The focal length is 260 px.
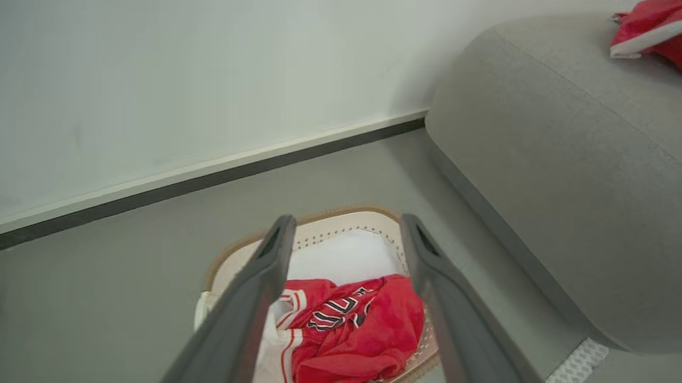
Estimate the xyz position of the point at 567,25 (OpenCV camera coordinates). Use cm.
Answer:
(36.7, -29.1, 40.1)

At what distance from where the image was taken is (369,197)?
613 millimetres

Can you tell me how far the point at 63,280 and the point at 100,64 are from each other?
38.5cm

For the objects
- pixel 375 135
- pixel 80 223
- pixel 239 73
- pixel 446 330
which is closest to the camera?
pixel 446 330

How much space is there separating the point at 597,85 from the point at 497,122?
0.130m

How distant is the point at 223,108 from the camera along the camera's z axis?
46.6 cm

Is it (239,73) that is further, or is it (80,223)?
(80,223)

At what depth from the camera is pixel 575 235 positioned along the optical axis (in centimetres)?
36.8

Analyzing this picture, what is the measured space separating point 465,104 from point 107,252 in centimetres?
72.9

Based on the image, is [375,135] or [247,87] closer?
[247,87]

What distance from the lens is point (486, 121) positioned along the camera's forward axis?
44.7cm

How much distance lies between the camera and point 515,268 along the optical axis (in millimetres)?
537

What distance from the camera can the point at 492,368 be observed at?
2.06 inches

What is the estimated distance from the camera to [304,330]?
33.8 cm

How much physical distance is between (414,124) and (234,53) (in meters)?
0.509

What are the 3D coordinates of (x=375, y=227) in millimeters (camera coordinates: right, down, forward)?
(58, 41, 442)

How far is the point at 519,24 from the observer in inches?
16.79

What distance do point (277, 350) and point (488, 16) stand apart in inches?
30.25

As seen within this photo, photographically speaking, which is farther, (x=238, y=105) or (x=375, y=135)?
(x=375, y=135)

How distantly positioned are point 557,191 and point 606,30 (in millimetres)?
283

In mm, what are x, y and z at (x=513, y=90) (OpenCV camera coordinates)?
(269, -177, 398)

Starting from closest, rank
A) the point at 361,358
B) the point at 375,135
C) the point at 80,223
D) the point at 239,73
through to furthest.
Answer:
the point at 361,358
the point at 239,73
the point at 80,223
the point at 375,135

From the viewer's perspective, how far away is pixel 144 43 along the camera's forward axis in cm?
34.2
